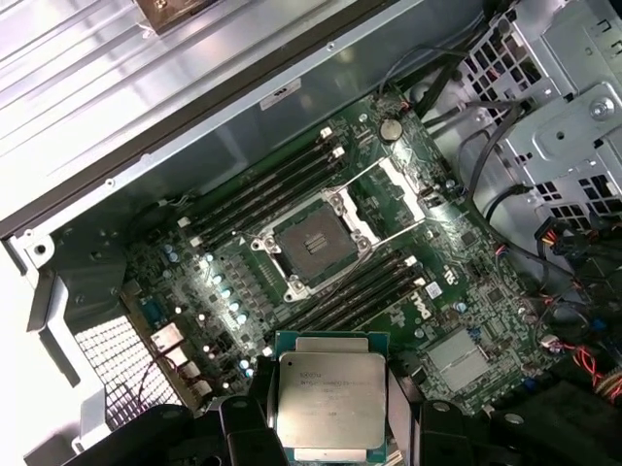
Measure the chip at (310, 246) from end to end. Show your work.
Actual size ≈ 6.2 cm
Opposite edges: (285, 262), (344, 226)
Size in pixels = √((344 − 285)² + (262 − 226)²) = 69 px
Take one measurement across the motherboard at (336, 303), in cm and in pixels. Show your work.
Actual size ≈ 28.8 cm
Opposite edges: (201, 385), (475, 219)
Size in pixels = √((475 − 201)² + (385 − 219)²) = 320 px
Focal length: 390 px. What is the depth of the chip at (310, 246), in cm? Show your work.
Depth = focal length × actual size ÷ size in pixels = 390 × 6.2 ÷ 69 = 35.0 cm
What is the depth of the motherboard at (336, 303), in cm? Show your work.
Depth = focal length × actual size ÷ size in pixels = 390 × 28.8 ÷ 320 = 35.1 cm
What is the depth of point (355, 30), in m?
0.204
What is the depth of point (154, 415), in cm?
10.0
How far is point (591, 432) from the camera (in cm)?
26.9
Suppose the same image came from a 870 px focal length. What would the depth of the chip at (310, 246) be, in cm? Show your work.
Depth = focal length × actual size ÷ size in pixels = 870 × 6.2 ÷ 69 = 78.2 cm
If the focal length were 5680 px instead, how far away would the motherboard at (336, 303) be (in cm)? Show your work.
Depth = focal length × actual size ÷ size in pixels = 5680 × 28.8 ÷ 320 = 511.2 cm
